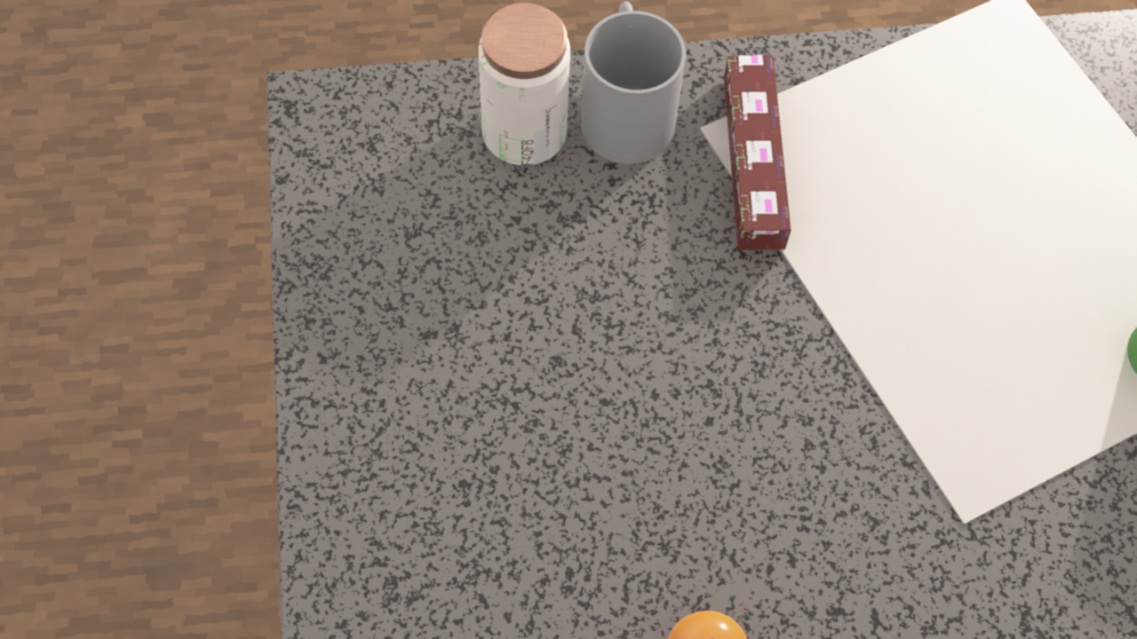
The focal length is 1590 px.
> Depth of the mug at (632, 65) from the viewer? Answer in metres.
Estimated at 1.45 m.
> Depth of point (768, 221) from the viewer? Answer in metres.
Estimated at 1.38 m.
> Depth of the box at (756, 153) from the viewer? Answer in metres.
Estimated at 1.41 m.
> Depth of the jar at (524, 83) from the viewer? Answer in metres.
Estimated at 1.33 m.
> Depth of point (866, 96) from the viewer? Answer in metres.
Estimated at 1.48 m.
